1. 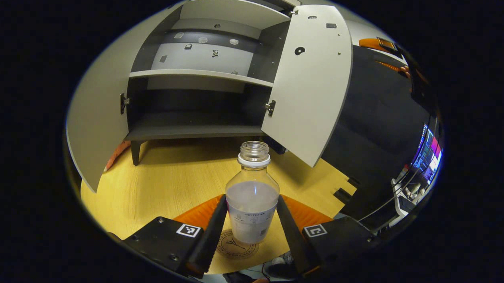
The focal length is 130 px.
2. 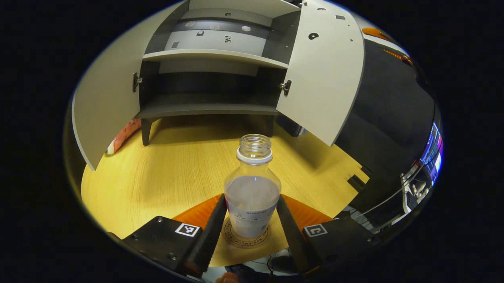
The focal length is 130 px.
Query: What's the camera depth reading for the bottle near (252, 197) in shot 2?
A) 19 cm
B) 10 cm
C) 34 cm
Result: B
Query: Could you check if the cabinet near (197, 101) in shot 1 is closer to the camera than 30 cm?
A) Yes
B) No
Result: B
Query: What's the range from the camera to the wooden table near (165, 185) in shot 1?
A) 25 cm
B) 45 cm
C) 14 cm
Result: A
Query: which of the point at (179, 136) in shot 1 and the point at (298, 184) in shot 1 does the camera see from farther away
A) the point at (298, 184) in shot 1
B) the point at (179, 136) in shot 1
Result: A
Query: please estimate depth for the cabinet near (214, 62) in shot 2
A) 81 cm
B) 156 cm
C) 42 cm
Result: C
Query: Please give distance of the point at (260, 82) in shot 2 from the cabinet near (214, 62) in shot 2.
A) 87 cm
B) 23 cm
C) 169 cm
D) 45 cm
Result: B
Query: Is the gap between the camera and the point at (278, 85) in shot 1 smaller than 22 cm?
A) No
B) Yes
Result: A
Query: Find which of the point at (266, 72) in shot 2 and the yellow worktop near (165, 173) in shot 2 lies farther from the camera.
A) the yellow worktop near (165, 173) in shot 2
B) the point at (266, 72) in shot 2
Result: B
